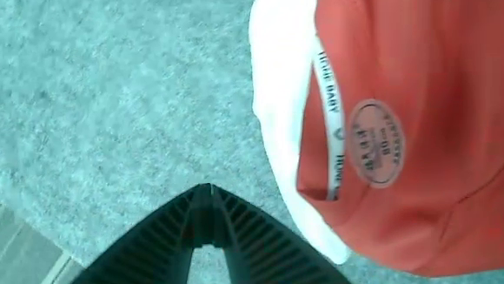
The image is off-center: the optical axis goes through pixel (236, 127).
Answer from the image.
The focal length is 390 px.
Question: Determine the vector, in inches, from the camera's origin to the round sticker, with components along x right, y up, z forward.
Answer: [2.4, -0.2, 6.4]

